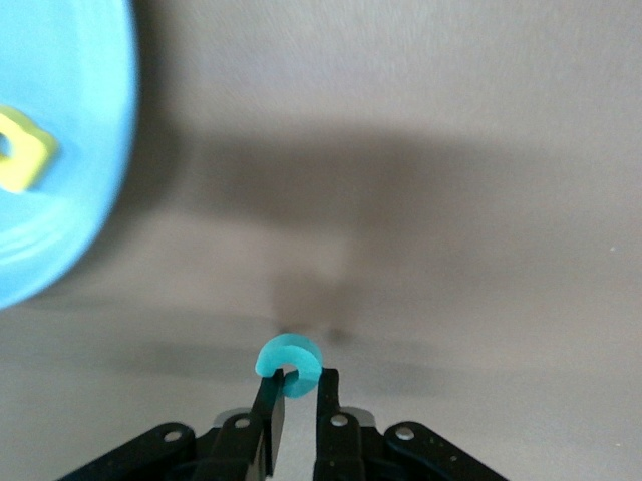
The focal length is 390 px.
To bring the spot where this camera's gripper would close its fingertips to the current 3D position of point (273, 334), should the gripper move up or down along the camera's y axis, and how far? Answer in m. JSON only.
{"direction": "up", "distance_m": 0.024}

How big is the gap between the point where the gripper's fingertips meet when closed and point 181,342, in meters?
0.06

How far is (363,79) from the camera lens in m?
0.12

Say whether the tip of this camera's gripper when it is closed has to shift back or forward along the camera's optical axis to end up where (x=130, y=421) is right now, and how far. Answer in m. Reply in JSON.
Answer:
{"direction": "forward", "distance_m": 0.027}

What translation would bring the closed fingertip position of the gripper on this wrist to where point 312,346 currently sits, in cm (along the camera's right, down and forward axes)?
(0.6, -2.4, -1.7)

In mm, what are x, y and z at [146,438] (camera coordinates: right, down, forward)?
(-50, 54, 108)

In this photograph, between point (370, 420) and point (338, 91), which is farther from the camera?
point (370, 420)

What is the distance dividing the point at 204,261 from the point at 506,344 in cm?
12.9

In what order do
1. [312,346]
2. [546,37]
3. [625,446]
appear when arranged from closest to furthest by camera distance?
1. [546,37]
2. [312,346]
3. [625,446]

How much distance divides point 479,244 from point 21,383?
0.712 feet

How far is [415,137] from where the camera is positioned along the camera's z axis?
13.1cm

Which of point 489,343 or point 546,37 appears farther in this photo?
point 489,343

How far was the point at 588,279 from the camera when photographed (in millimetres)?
149

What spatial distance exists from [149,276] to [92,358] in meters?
0.06

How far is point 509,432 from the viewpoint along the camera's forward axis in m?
0.18

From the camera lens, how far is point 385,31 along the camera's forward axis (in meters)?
0.12

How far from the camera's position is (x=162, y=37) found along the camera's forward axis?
122mm

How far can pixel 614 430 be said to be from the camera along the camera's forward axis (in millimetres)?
178

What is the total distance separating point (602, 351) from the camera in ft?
0.53

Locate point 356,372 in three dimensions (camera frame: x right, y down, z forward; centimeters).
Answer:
(1.4, 5.7, 17.2)

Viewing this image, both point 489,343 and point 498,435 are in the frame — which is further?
point 498,435

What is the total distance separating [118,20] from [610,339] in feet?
0.67

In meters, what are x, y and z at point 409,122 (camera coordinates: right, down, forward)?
(0.029, -0.041, 0.129)

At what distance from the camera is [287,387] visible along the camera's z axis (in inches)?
5.84

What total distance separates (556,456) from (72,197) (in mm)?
239

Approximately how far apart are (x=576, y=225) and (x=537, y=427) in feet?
0.33

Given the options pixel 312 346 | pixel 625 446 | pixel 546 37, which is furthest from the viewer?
pixel 625 446
